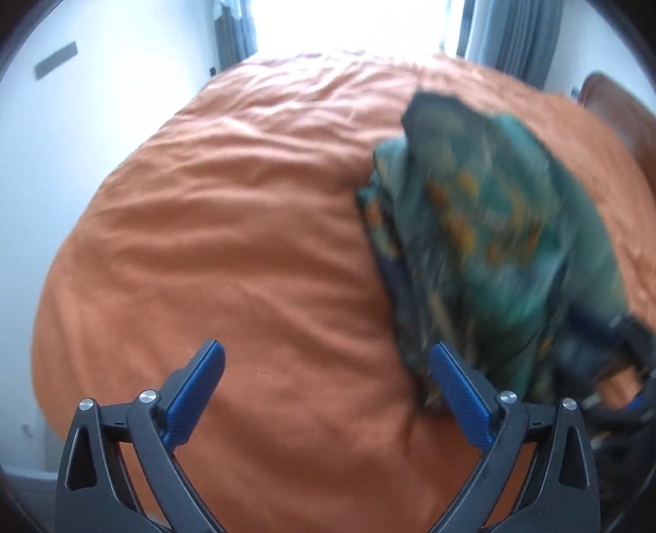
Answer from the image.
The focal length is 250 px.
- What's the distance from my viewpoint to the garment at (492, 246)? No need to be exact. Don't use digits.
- fourteen centimetres
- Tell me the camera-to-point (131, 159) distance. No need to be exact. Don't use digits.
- thirty centimetres
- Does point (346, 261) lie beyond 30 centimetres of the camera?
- no
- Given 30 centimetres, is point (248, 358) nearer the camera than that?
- yes
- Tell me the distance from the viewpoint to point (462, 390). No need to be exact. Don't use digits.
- eight centimetres
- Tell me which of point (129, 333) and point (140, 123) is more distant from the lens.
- point (140, 123)
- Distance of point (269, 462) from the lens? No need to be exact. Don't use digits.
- thirteen centimetres
